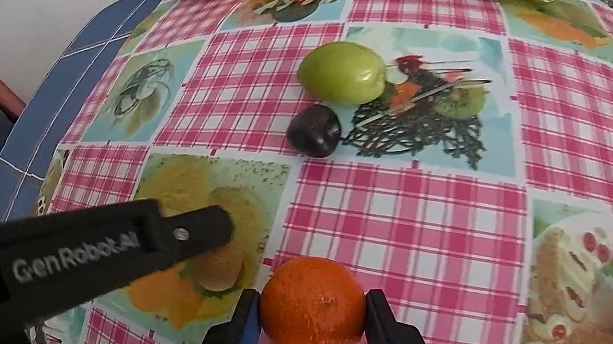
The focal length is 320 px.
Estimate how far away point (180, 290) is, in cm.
16.8
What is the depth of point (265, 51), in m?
0.225
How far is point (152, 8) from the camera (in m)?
0.349
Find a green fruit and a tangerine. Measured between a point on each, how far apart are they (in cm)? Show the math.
Green fruit: pixel (344, 72), depth: about 15.8 cm
Tangerine: pixel (312, 306), depth: about 10.4 cm
Difference across the image: about 10.8 cm
Depth difference = 15.8 - 10.4 = 5.4 cm
Straight-line distance = sqrt(difference across the image^2 + depth difference^2) = sqrt(10.8^2 + 5.4^2) = 12.1 cm
